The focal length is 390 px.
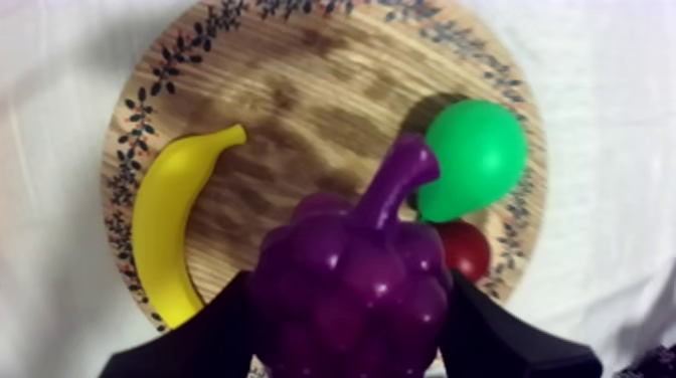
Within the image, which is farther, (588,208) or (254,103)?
(588,208)

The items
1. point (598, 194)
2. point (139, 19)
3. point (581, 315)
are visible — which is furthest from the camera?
point (581, 315)

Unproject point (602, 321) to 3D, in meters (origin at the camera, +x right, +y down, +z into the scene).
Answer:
(0.289, 0.141, 0.336)

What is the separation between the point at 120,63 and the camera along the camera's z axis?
0.735 ft

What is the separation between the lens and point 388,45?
236 mm

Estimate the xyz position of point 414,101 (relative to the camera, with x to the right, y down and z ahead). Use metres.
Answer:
(0.051, -0.061, 0.251)

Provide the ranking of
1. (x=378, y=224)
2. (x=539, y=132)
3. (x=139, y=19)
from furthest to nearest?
(x=539, y=132), (x=139, y=19), (x=378, y=224)

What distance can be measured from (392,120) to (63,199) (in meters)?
0.250

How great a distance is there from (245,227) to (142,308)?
10.6 centimetres

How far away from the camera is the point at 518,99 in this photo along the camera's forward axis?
248mm

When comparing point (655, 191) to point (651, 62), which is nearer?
point (651, 62)

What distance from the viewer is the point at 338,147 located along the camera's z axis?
255 millimetres

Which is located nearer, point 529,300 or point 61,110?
point 61,110

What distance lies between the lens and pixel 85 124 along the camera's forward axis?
0.231 meters

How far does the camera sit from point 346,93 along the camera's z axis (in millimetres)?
246

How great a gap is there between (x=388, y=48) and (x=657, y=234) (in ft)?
1.174

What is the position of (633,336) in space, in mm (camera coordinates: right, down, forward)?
(368, 179, 355)

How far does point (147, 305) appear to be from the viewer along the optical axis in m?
0.259

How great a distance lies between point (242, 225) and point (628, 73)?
35.2 cm

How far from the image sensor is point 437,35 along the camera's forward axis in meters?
0.234

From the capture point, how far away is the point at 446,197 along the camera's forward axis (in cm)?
22.4

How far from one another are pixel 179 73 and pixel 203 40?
0.085 ft

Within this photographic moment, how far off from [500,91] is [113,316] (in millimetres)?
344
